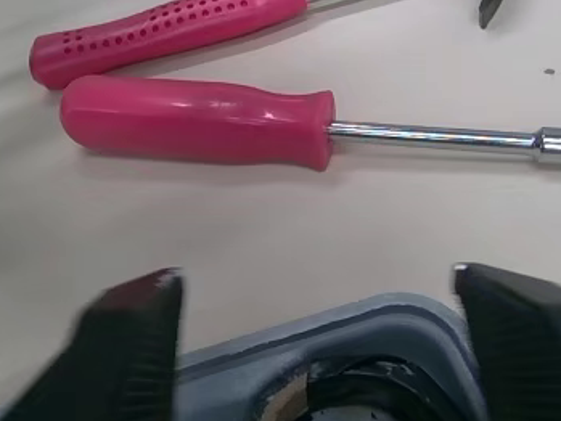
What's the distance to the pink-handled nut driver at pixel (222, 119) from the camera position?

The picture puts the pink-handled nut driver at pixel (222, 119) at a depth of 19.6 cm.

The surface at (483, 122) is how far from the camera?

The surface at (483, 122) is at a depth of 20.5 cm.

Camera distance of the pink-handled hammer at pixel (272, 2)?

The depth of the pink-handled hammer at pixel (272, 2) is 24.1 cm.

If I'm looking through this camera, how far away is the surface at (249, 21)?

Along the camera's viewing axis, the surface at (249, 21) is 24.3 cm out.

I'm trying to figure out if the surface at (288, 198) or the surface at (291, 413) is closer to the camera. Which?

Between the surface at (291, 413) and the surface at (288, 198), the nearer to the camera turns out to be the surface at (291, 413).

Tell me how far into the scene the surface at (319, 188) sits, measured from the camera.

Seen from the camera, the surface at (319, 188) lies at a depth of 19.5 cm.

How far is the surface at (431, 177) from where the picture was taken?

The depth of the surface at (431, 177) is 19.1 cm.

